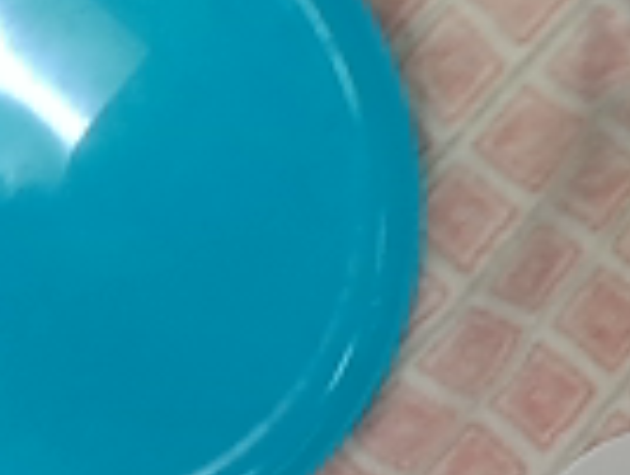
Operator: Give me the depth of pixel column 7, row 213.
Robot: Approximately 30.2 centimetres.
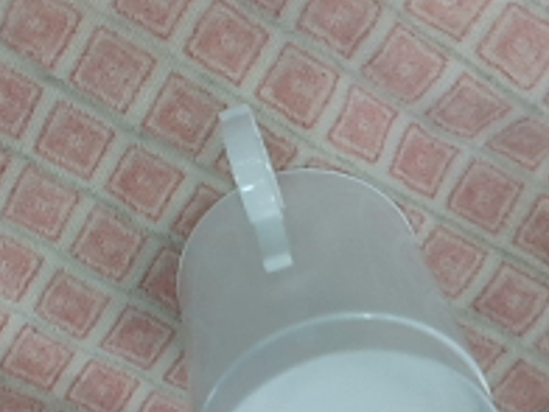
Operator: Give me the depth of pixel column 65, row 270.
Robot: Approximately 24.5 centimetres.
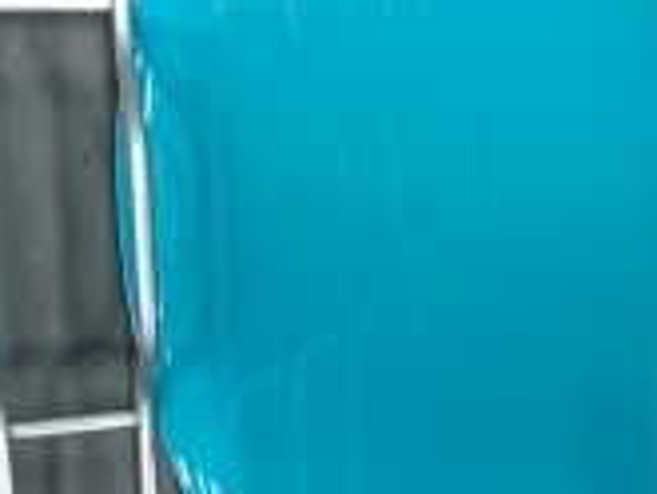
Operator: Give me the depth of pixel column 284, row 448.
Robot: Approximately 25.6 centimetres.
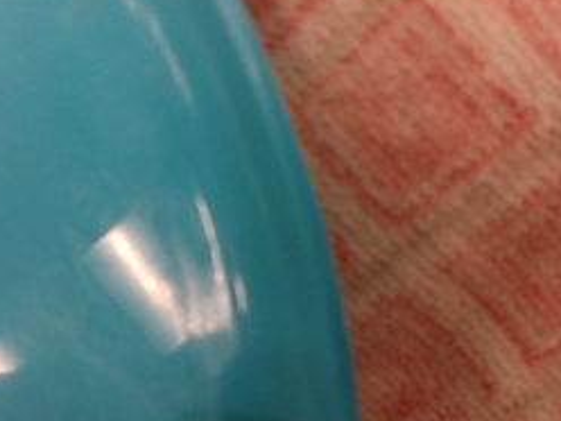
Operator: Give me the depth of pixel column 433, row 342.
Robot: Approximately 7.6 centimetres.
